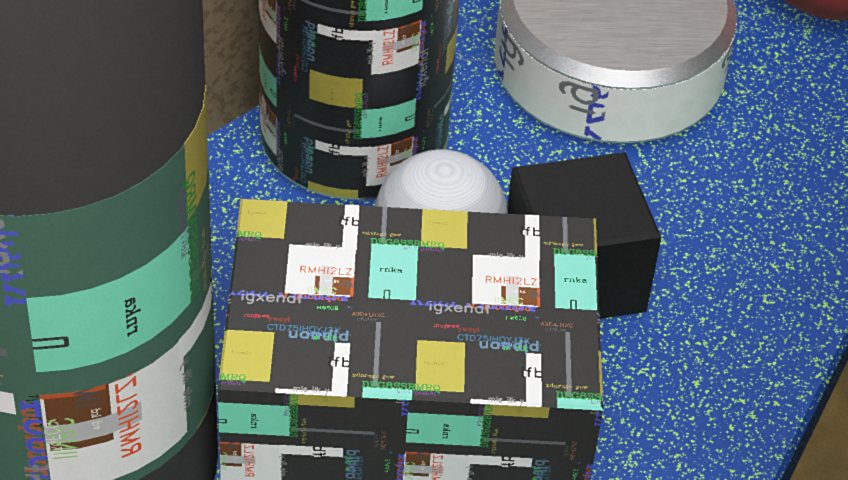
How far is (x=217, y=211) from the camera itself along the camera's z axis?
2.332 ft

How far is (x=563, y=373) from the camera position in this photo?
1.940 feet

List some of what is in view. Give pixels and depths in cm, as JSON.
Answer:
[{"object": "box", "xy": [409, 345], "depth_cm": 59.5}]

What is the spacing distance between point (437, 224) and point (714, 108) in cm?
17.1

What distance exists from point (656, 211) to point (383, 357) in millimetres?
165

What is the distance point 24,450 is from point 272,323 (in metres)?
0.081

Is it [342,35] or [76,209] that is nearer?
[76,209]

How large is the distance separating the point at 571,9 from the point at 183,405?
0.235m

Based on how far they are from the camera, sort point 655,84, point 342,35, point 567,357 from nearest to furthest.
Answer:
1. point 567,357
2. point 342,35
3. point 655,84

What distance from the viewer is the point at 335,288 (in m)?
0.608

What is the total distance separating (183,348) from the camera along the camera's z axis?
564 millimetres

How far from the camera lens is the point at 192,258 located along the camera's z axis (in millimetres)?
546

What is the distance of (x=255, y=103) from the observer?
74.5 centimetres

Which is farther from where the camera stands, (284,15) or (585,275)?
(284,15)

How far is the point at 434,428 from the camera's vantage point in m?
0.592

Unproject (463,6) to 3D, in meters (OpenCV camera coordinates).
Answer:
(0.015, -0.088, 0.789)

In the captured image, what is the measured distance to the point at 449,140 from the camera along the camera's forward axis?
0.740 metres

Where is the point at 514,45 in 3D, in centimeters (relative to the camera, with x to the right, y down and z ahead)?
(3.2, -6.8, 73.4)
